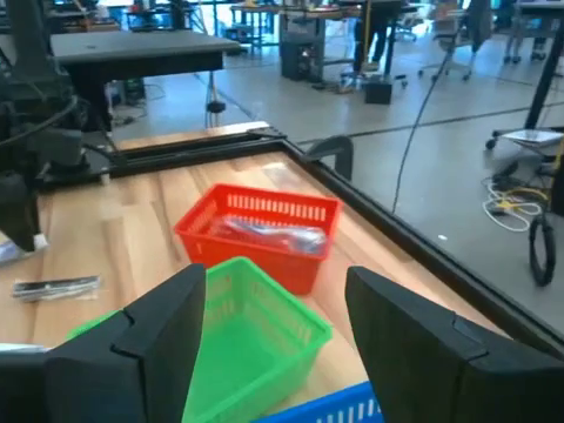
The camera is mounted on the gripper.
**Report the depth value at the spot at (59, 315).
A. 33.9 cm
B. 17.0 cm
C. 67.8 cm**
A.

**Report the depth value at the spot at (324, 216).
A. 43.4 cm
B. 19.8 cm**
A.

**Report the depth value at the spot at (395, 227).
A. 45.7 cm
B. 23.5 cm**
A.

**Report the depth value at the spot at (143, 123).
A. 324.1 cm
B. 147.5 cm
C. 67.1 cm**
A.

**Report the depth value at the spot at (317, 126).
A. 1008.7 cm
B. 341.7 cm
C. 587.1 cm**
B.

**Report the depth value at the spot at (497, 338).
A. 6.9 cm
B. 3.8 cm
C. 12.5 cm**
A.

